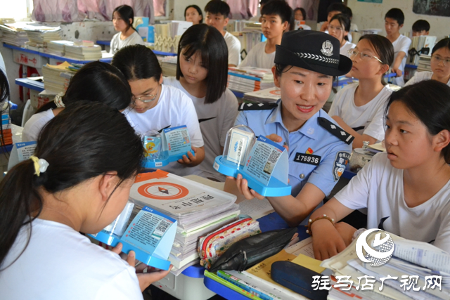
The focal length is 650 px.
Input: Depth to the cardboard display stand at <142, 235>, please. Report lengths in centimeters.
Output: Around 145.0 centimeters
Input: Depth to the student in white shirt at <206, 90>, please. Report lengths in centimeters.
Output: Around 244.5 centimeters
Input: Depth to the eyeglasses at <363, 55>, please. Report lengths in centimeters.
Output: Around 264.6 centimeters
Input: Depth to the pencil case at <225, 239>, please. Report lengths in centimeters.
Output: Around 150.6 centimeters
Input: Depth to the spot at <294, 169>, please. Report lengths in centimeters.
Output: Around 188.8 centimeters
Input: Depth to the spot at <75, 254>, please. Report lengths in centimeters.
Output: Around 123.4 centimeters
